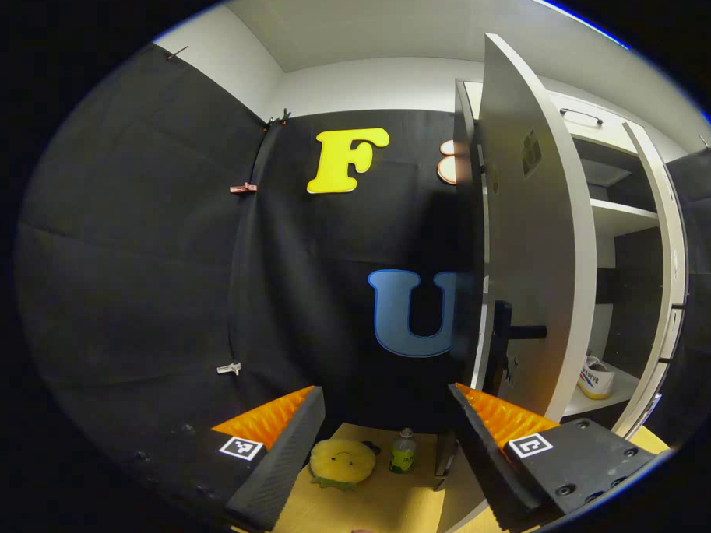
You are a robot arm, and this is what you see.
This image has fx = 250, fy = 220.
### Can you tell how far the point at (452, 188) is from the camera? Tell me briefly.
78.1 cm or so.

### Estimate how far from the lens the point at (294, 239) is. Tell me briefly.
Roughly 86.3 cm from the viewpoint.

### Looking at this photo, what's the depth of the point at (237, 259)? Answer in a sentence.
That's 83.3 cm.

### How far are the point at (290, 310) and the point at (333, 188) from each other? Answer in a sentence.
It comes to 51.2 cm.

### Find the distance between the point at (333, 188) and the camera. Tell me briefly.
86.1 cm from the camera.

